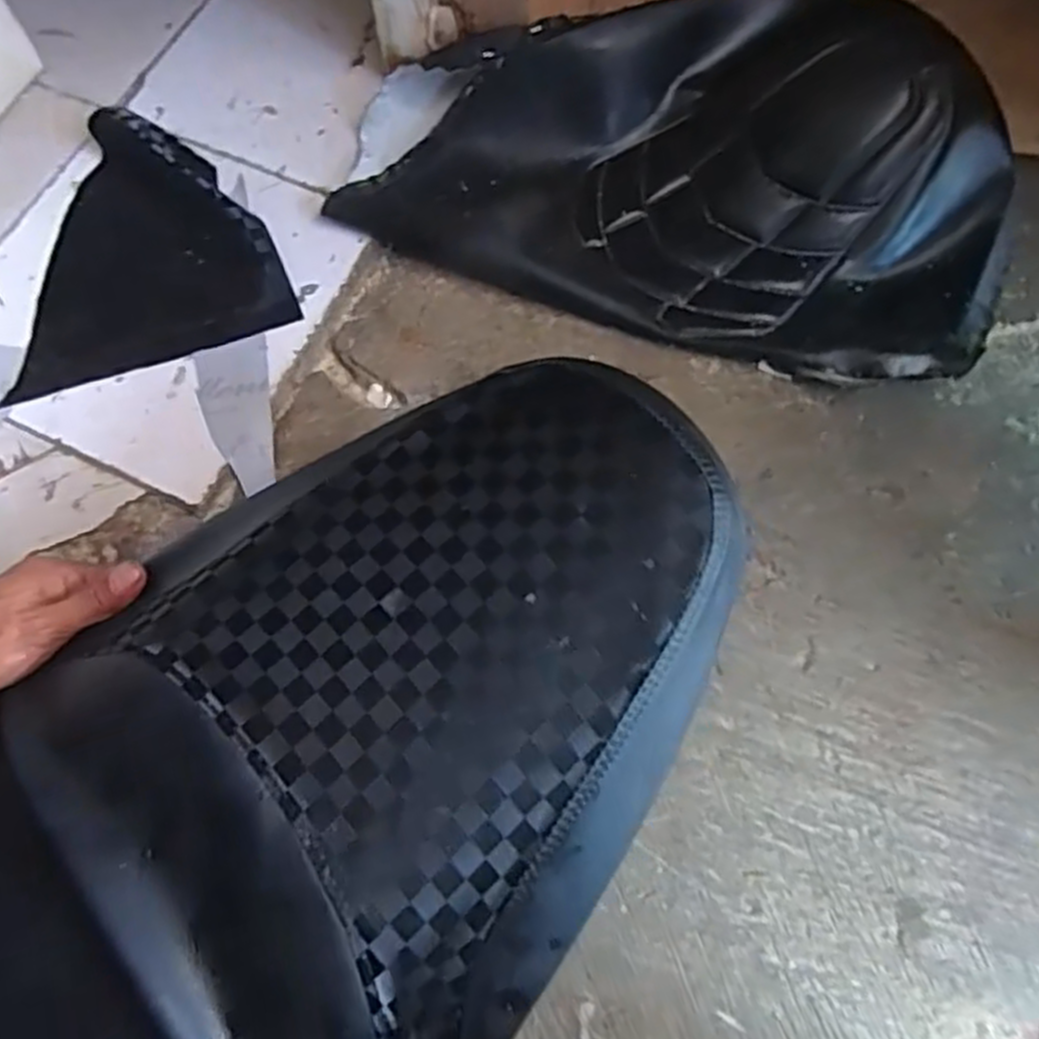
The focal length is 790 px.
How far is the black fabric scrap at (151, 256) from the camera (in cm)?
66.5
